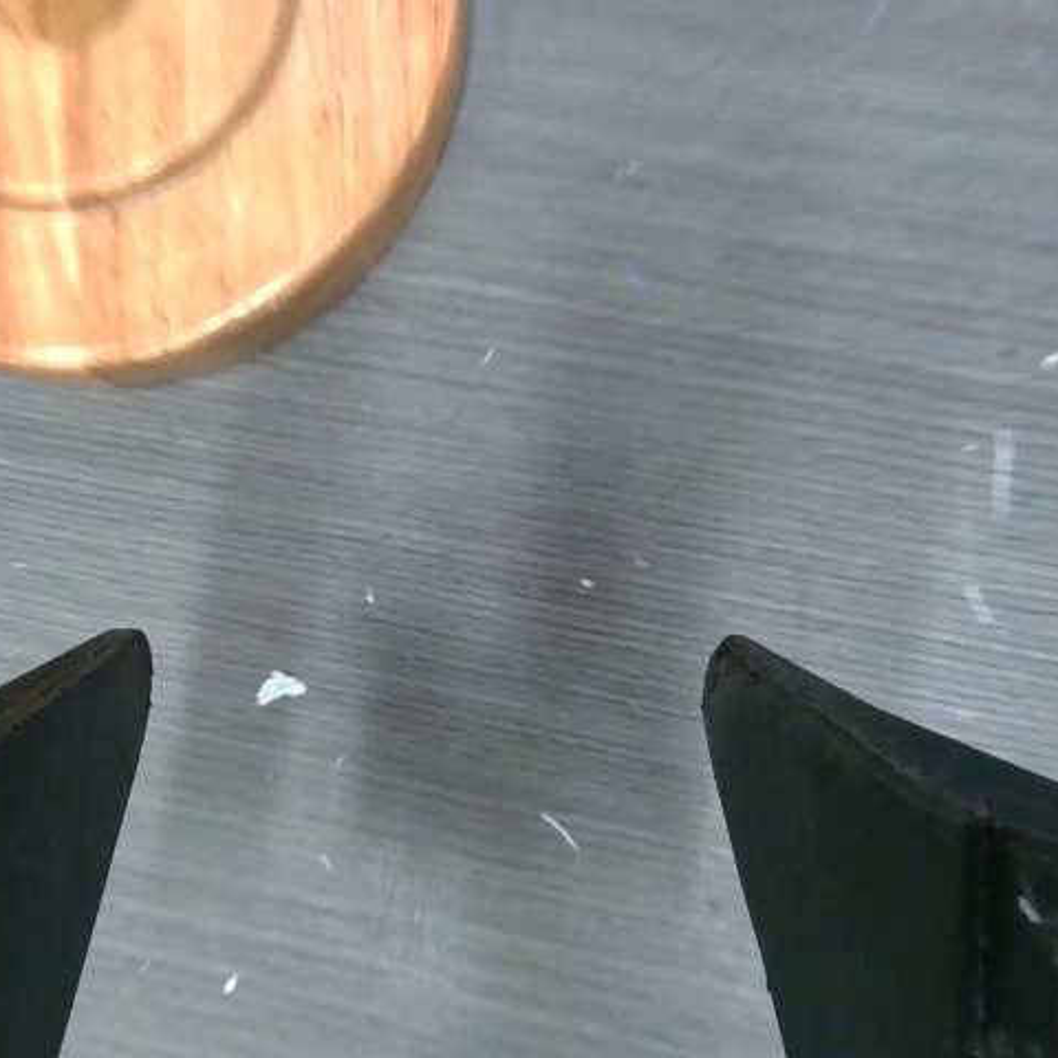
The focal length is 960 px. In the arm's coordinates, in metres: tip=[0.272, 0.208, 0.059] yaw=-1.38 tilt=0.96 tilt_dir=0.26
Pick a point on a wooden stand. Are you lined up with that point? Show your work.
Wooden stand: at (89, 181)
Spot straight below the gripper: (447, 646)
Error right in the picture: about -0.066 m
Error up in the picture: about 0.090 m
Picture right, in the arm's axes = (cos(yaw), sin(yaw)) = (cos(-1.38), sin(-1.38)) = (0.190, -0.982)
Picture up, in the arm's axes = (-sin(yaw), cos(yaw)) = (0.982, 0.190)
Move = error right * picture right + error up * picture up = -0.066 * (0.190, -0.982) + 0.090 * (0.982, 0.190) = (0.076, 0.082) m
Target = tip + move = (0.272, 0.208) + (0.076, 0.082) = (0.348, 0.290) m
Distance to move = sqrt(0.076^2 + 0.082^2) = 0.112 m
Lined up (within 0.02 m)? 0.112 >= 0.02, so no
